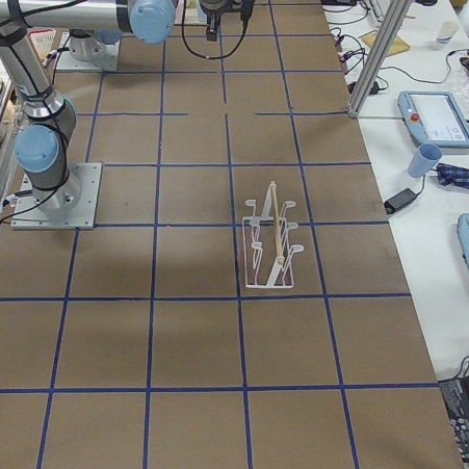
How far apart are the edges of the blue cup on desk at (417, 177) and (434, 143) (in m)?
0.12
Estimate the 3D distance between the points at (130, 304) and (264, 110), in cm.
88.0
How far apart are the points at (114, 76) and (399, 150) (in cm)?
112.6
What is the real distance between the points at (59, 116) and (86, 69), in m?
0.57
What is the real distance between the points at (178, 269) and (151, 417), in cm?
39.3
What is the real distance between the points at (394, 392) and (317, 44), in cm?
139.1
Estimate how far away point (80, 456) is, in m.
0.87
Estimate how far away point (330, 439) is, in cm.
88.7
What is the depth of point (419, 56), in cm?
170.1
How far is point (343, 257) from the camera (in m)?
1.12
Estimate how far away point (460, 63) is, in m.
1.67
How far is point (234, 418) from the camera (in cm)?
91.1
